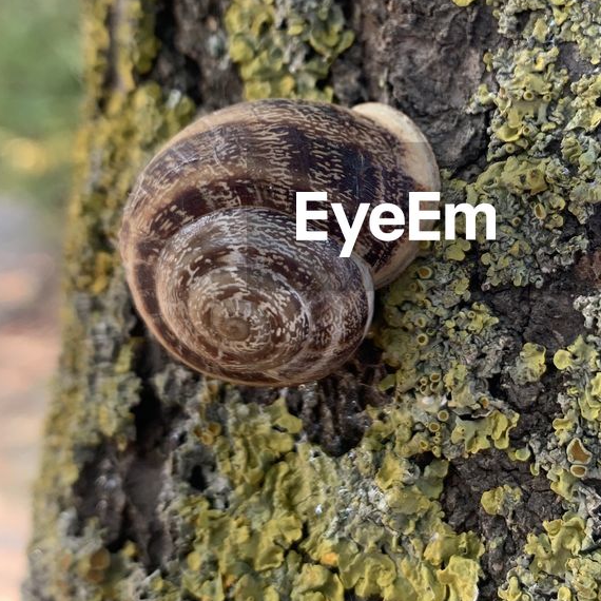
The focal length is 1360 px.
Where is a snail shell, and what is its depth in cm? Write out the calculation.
Position in the image: (252, 241)
Opposite edges: (162, 342), (398, 110)
Size in the image = √((398 - 162)² + (342 - 110)²) = 331 px
Actual size ≈ 2.8 cm
Distance from the camera = focal length × actual size / size in the image = 1360 × 2.8 / 331 = 11.5 cm
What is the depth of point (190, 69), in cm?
13.4
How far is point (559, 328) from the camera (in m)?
0.116
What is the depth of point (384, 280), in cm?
12.0
